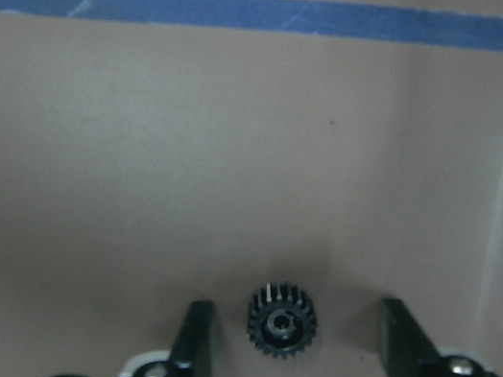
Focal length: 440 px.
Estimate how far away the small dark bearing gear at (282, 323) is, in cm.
13.9
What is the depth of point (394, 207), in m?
0.142
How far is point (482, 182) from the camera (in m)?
0.141
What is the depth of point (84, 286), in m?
0.145
